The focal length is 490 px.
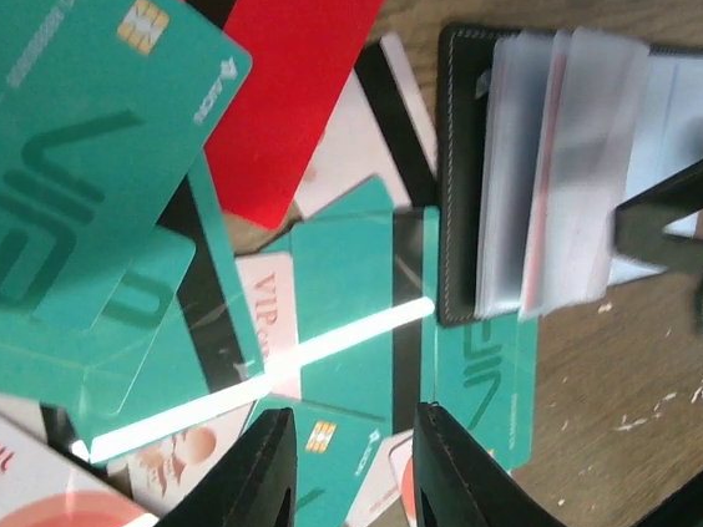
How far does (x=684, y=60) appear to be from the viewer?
20.3cm

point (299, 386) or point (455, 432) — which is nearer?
point (455, 432)

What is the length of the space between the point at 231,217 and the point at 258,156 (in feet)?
0.062

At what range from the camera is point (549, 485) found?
24.3 cm

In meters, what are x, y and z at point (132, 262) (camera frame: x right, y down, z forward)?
(-0.058, 0.000, 0.128)

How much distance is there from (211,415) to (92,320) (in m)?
0.046

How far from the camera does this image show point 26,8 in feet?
0.350

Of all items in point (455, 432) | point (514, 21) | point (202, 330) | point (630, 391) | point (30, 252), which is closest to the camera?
point (455, 432)

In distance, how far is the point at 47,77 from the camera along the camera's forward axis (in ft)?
0.364

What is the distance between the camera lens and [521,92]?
162 millimetres

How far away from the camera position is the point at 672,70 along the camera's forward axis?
197 millimetres

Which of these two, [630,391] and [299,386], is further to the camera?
[630,391]

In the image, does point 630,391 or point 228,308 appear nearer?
point 228,308

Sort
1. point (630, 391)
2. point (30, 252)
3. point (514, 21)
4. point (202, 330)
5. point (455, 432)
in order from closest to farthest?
point (455, 432)
point (30, 252)
point (202, 330)
point (514, 21)
point (630, 391)

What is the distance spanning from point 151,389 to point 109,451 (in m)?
0.021

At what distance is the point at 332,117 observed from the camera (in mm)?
146

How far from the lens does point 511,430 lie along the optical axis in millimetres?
217

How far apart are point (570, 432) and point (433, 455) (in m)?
0.196

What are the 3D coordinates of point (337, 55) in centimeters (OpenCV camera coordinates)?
(-0.4, -6.1, 14.2)

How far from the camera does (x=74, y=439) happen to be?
13.3 centimetres

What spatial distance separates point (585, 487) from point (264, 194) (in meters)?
0.236

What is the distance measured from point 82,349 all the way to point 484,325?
14.1 cm

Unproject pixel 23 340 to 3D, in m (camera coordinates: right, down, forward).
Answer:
(-0.082, 0.019, 0.121)
